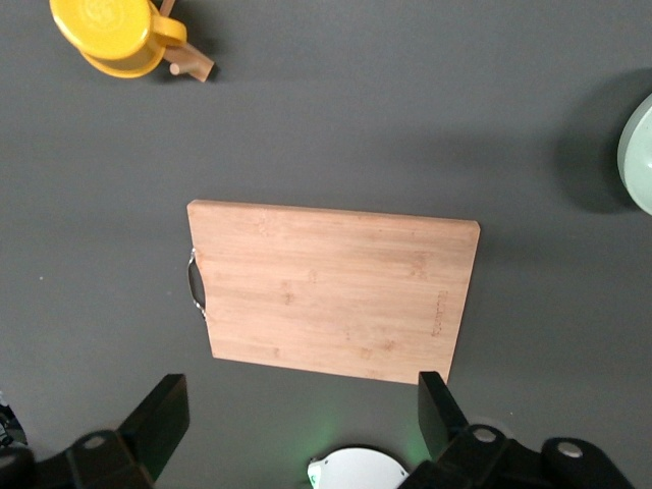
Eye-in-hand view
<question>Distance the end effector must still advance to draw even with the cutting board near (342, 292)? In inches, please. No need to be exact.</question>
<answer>12 inches.</answer>
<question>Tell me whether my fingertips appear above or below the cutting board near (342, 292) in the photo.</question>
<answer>Below.</answer>
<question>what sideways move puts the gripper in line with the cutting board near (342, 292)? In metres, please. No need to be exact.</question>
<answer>Right 0.03 metres.</answer>
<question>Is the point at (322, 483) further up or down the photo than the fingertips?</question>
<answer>Down.</answer>
